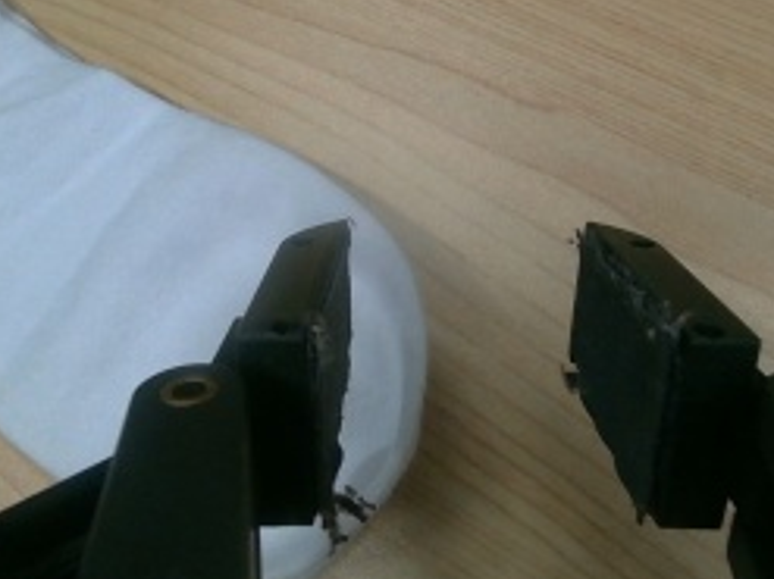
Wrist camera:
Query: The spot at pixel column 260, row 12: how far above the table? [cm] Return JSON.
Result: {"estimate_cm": 0.0}
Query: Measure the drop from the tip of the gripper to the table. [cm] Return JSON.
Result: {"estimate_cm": 3.7}
